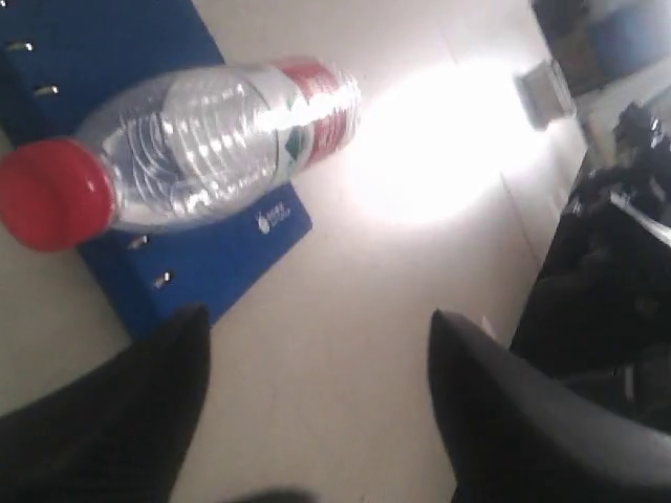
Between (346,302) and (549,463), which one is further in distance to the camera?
(346,302)

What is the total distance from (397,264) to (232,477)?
243 mm

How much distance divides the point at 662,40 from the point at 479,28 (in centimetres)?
269.7

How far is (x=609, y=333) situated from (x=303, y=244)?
0.43m

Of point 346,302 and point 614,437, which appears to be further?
point 346,302

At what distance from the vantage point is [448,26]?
0.85m

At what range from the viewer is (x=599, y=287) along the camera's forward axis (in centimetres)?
67.2

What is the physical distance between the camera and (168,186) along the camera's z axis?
0.19 metres

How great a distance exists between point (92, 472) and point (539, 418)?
60 millimetres

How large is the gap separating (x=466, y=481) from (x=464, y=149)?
64.5cm

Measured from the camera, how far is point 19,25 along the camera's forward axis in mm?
209

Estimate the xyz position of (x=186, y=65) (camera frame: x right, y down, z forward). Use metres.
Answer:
(-0.081, -0.090, 0.286)

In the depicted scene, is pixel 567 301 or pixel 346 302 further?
pixel 567 301

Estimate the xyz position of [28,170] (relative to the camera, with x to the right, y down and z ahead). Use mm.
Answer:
(-87, -17, 149)

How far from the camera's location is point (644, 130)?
1.08 m

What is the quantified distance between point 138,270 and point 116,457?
0.533ft

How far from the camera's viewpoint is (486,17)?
114.9 centimetres

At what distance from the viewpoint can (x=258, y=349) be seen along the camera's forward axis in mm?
286

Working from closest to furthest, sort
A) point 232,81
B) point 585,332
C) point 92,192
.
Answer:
point 92,192 < point 232,81 < point 585,332

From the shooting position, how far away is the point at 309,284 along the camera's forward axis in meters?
0.34

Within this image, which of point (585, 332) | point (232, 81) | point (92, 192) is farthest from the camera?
point (585, 332)

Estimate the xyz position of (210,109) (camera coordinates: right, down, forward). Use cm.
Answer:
(-4.9, -4.7, 20.4)

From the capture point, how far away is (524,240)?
0.79m
